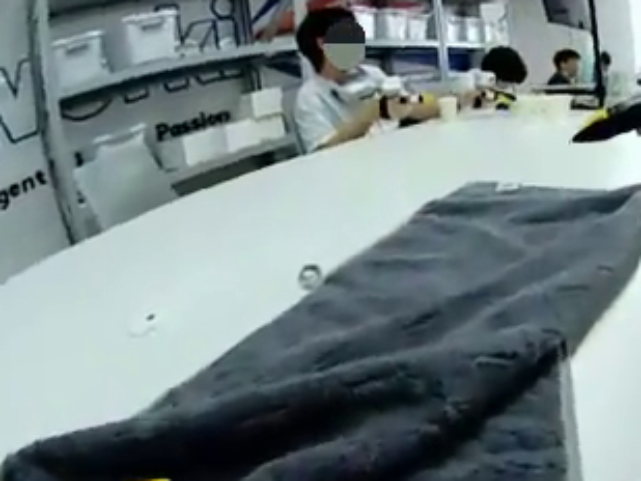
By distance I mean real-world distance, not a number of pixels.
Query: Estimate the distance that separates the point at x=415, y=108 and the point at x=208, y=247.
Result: 48 inches
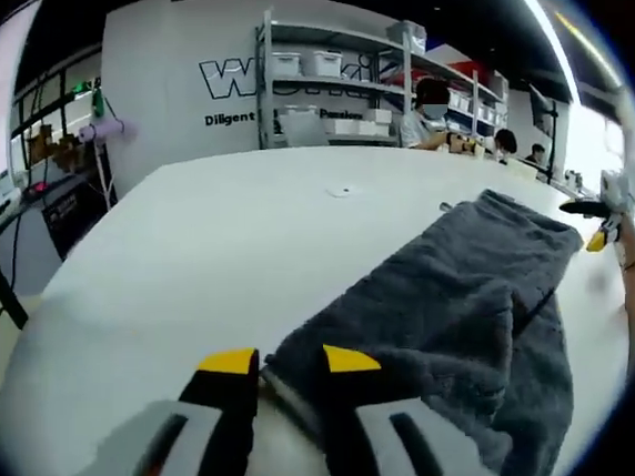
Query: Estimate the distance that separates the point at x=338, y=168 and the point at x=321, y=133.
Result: 41 inches
